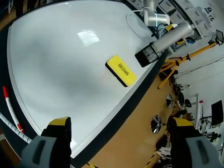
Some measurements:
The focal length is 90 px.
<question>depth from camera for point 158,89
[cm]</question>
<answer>171.0 centimetres.</answer>
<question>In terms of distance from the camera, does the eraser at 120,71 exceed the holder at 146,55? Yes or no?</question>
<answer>No.</answer>
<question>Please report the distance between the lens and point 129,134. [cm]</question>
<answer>110.1 centimetres.</answer>
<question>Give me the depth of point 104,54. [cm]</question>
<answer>29.6 centimetres.</answer>
